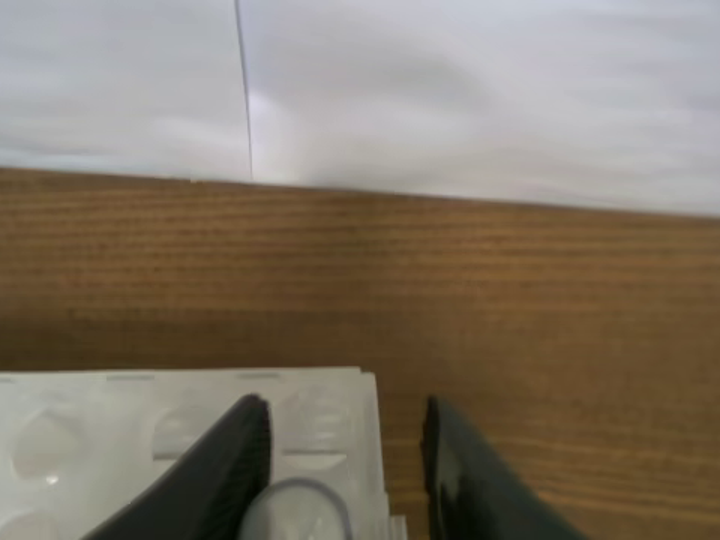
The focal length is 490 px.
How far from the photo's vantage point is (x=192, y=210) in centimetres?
26.0

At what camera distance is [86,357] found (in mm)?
211

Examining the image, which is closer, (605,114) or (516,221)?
(605,114)

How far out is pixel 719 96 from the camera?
23.0cm

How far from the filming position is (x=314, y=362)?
223mm

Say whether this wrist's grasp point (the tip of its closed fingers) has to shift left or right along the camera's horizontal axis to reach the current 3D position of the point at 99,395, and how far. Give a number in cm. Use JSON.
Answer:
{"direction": "left", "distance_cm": 6.0}

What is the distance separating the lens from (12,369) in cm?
20.4

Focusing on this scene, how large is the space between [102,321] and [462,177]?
19.6cm

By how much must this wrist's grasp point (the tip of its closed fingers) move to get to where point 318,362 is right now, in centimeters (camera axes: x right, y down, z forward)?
(-1.6, 1.1, 12.4)

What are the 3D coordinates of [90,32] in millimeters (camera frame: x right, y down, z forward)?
(-110, -98, 197)

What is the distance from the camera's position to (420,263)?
26.0 centimetres

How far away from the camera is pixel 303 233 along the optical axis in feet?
0.858

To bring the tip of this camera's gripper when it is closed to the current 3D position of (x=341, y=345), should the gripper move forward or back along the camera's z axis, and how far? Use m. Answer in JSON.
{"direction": "forward", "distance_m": 0.130}

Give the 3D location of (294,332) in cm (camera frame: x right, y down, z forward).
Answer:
(-3.1, 2.9, 22.9)

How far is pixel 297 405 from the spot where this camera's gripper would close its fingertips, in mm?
21

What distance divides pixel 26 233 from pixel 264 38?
157mm

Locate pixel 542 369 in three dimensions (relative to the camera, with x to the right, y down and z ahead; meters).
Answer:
(0.086, 0.047, 0.235)

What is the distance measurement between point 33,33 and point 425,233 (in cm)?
20.1

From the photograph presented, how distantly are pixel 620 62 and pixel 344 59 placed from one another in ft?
0.390

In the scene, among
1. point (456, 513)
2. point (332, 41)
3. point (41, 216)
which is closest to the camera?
point (456, 513)

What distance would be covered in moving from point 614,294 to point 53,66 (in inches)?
11.53

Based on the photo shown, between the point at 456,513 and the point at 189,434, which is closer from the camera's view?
the point at 456,513

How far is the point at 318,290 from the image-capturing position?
244 millimetres

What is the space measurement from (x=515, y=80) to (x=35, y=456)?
222 mm

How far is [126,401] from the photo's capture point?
11.5 cm

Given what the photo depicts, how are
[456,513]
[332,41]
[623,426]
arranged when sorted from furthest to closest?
[623,426] > [332,41] > [456,513]

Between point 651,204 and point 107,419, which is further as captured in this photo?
point 651,204
